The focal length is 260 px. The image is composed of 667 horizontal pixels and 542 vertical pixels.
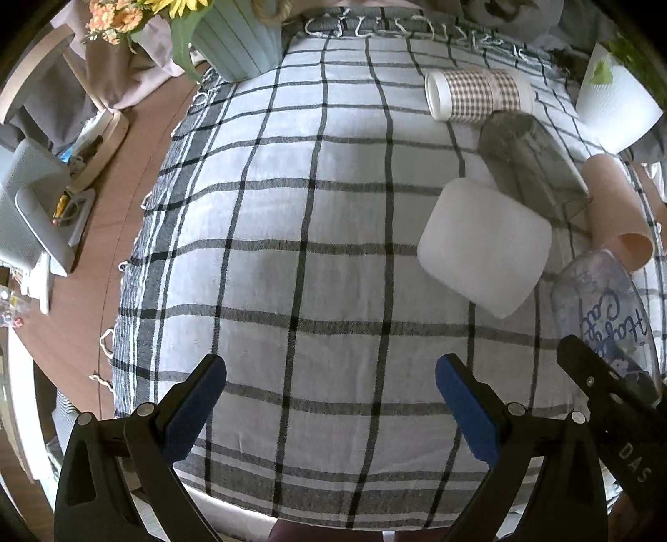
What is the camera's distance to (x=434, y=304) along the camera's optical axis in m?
0.159

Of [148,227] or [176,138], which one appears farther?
[176,138]

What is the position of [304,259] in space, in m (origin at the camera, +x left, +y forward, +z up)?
(0.018, 0.178, 0.017)

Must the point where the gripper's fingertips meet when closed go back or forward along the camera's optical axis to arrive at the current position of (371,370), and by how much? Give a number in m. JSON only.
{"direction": "forward", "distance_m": 0.025}

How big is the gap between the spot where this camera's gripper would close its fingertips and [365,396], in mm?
48

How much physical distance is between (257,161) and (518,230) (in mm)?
208

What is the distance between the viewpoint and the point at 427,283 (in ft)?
0.536

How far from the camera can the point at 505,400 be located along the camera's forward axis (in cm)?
13.6

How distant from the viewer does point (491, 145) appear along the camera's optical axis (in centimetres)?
16.4

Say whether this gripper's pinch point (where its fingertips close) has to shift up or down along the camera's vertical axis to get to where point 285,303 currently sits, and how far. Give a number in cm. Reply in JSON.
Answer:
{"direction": "up", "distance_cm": 2.1}

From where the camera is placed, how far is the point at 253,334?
17.0 centimetres

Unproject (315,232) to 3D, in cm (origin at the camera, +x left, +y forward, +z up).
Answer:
(1.1, 18.2, 3.7)

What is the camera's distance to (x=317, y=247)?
0.179m

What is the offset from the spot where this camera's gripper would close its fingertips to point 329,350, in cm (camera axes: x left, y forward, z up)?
(0.1, 3.1, -0.9)

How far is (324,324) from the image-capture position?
16.6cm

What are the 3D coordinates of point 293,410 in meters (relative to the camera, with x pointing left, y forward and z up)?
(0.024, 0.155, -0.084)

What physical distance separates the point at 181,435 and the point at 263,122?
267 mm

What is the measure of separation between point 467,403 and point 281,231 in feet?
0.531

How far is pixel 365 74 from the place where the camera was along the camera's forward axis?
226 mm

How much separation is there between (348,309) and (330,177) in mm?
104

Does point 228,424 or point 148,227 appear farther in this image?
point 148,227

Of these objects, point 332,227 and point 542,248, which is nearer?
point 542,248

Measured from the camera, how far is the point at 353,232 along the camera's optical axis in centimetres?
17.8

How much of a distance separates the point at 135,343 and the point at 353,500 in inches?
8.87

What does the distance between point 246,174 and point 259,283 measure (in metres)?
0.102

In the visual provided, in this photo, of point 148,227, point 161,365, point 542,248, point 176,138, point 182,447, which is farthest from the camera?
point 176,138

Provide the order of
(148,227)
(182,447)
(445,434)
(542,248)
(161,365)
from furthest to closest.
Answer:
(148,227) → (161,365) → (445,434) → (542,248) → (182,447)
